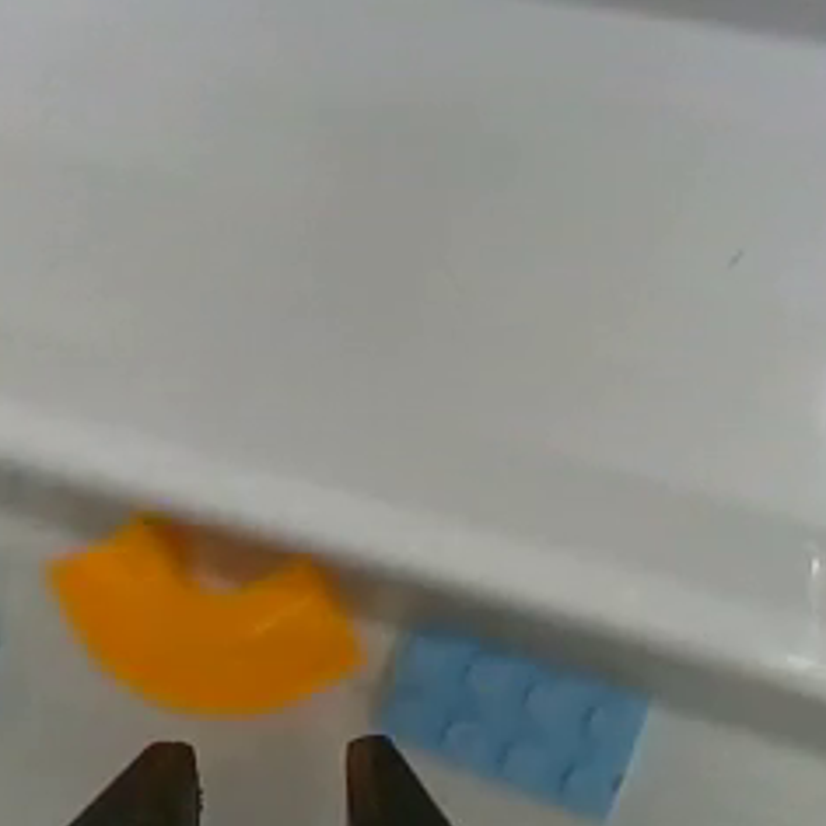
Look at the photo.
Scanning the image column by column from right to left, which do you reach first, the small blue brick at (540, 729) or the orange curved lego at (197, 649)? The small blue brick.
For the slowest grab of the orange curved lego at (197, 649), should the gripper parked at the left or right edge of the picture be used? Right.
